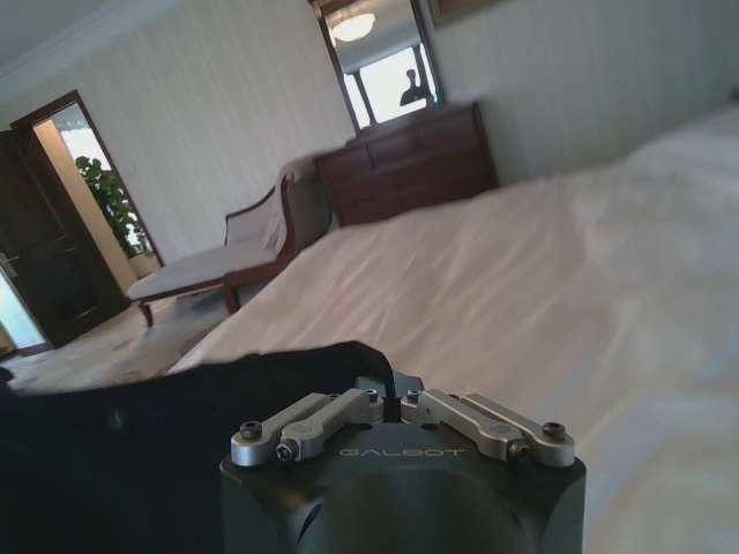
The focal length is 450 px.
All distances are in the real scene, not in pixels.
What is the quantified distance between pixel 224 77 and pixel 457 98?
1.838m

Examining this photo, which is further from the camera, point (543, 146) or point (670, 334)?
point (543, 146)

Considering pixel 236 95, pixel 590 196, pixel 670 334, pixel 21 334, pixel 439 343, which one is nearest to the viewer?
pixel 670 334

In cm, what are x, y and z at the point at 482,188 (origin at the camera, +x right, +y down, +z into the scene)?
(75.9, -59.2, 290.8)

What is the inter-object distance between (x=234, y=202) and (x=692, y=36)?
346.5 cm

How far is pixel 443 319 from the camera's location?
2.520 ft

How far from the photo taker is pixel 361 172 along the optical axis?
121.88 inches

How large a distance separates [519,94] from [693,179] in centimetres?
242.9

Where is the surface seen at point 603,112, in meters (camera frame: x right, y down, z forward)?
(1.593, -1.121, 2.987)

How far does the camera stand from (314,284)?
124.5 centimetres

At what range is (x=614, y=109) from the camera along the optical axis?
9.712ft

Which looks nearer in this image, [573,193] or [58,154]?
[573,193]

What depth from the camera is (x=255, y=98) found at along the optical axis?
3571 mm

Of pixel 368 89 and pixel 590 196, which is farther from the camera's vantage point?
pixel 368 89

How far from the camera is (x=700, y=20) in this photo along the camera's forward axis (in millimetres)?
2668

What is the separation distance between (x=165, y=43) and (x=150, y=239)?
5.778ft

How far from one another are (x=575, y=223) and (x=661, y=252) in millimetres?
286

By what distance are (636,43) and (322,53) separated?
2075 millimetres

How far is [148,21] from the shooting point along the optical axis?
355.5 centimetres

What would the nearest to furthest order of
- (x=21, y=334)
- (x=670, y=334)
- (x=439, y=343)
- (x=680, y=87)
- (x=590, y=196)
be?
(x=670, y=334)
(x=439, y=343)
(x=590, y=196)
(x=680, y=87)
(x=21, y=334)

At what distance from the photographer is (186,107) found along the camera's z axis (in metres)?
3.761

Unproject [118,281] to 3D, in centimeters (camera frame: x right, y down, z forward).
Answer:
(-269.1, 0.4, 493.1)

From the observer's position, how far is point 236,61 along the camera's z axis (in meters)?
3.495
